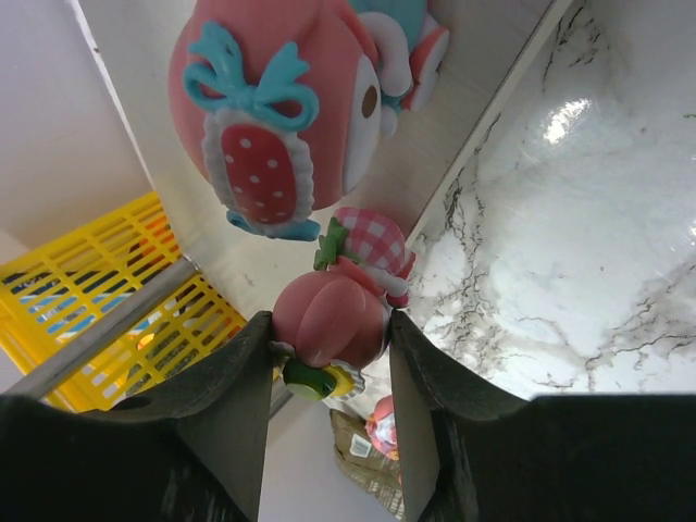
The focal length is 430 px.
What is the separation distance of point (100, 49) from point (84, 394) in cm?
32.0

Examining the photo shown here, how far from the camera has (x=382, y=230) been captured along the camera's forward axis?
14.3 centimetres

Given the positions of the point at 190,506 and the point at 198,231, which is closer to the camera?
the point at 190,506

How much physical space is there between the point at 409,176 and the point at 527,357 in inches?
7.33

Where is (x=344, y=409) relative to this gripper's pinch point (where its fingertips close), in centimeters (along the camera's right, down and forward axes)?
(-0.6, 24.1, 61.0)

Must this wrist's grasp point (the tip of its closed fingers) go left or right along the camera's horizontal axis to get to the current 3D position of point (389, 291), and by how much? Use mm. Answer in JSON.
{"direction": "right", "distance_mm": 19}

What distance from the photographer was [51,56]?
0.418m

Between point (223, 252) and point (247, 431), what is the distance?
25.6 centimetres

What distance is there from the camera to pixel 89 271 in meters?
0.481

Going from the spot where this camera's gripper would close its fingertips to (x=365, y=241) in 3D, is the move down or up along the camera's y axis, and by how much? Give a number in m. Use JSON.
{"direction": "up", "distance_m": 0.027}

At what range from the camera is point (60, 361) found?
38.1cm

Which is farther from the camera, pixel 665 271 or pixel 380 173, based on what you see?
pixel 665 271

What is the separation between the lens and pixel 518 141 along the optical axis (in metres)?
0.170

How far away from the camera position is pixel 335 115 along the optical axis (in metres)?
0.080

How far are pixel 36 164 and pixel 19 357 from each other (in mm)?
218

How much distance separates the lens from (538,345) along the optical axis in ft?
0.823

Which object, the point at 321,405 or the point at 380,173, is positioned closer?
the point at 380,173

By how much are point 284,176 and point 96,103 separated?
509 mm

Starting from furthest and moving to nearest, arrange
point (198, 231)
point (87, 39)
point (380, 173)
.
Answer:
point (87, 39) > point (198, 231) > point (380, 173)

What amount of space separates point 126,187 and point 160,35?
1.572 ft

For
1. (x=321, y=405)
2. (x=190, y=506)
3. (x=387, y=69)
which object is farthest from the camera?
(x=321, y=405)

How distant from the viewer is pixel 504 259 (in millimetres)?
221

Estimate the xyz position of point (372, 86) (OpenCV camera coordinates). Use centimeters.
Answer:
(0.4, -3.5, 8.5)

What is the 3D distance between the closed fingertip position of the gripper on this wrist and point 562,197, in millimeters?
106

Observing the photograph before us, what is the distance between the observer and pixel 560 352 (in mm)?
241

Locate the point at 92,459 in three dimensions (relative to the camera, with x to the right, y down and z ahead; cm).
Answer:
(-2.6, 2.0, 4.3)

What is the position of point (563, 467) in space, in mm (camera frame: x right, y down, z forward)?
(16, 15, 31)
